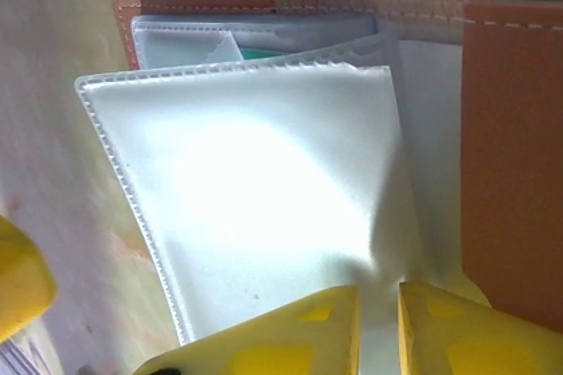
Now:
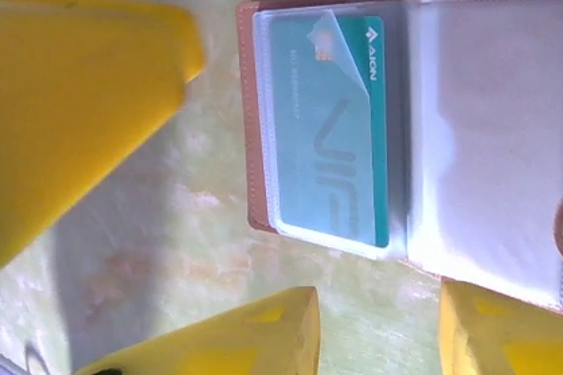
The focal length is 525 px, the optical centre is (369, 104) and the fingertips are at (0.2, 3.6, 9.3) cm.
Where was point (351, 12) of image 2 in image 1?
[266, 43]
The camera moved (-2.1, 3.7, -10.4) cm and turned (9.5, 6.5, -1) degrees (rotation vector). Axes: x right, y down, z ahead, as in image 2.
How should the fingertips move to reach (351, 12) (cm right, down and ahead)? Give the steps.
Match in image 1: (266, 43)
Lens distortion: small
Corrected for the turn = (266, 43) rotated by (-9.5, -6.5, 1) degrees = (203, 128)
Parallax in x = 203 - 351 = -148 px
Pixels from centre = 203 - 369 = -166 px
Depth = (focal length · move right - pixels from centre · move ahead) / parallax = (525 · (-2.1) - (-166) · (-10.4)) / (-148) = (-1102.5 - 1726.4) / (-148) = -2828.9 / (-148) = 19.1 cm
Right of the camera = (x - centre x) · depth / focal length = (351 - 369) · 19.1 / 525 = -0.7 cm
Down from the camera = (y - centre y) · depth / focal length = (12 - 104) · 19.1 / 525 = -3.3 cm
From the fingertips = (right, down, depth) - fingertips = (-0.7, -3.3, 19.1) - (0.2, 3.6, 9.3) = (-0.9, -6.9, 9.8) cm
Would closing now pinch that exact spot? no
